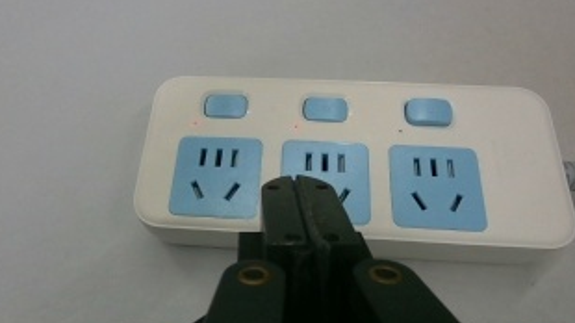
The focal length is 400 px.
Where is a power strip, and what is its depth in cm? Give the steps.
Location: (434, 156)
Opposite edges: (141, 159), (564, 177)
Apparent span = √((564 - 141)² + (177 - 159)²) = 423 px
Real span ≈ 16.5 cm
Distance from the camera = focal length · real span / apparent span = 400 · 16.5 / 423 = 15.6 cm
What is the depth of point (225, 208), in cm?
15.2
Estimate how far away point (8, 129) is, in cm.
20.6
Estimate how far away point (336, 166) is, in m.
0.158
